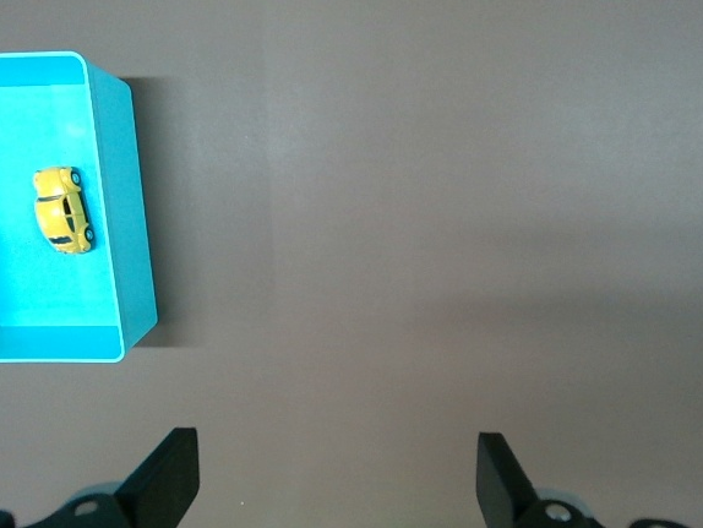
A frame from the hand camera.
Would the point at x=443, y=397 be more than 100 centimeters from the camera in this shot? no
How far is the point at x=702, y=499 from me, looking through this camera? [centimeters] 61.2 centimeters
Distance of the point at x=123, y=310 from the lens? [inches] 20.9 inches
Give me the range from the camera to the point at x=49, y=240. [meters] 0.579 meters
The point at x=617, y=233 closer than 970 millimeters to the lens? yes
